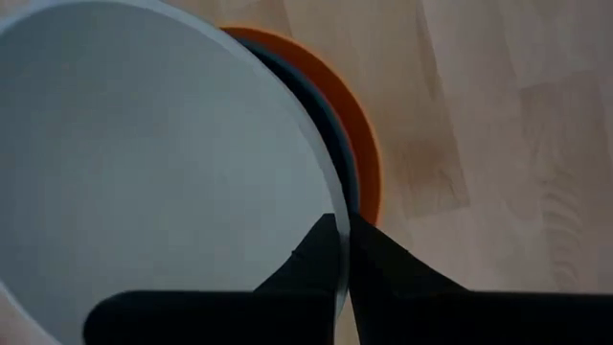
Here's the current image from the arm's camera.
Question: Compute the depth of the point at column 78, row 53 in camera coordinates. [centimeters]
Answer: approximately 11.5cm

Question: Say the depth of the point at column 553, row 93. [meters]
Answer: approximately 0.201m

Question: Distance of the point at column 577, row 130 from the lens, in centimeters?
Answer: approximately 20.2cm

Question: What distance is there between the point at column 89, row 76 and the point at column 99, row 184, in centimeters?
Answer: approximately 4.9cm

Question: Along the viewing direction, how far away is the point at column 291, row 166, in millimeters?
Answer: approximately 120mm

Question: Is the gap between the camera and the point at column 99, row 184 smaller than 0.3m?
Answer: yep

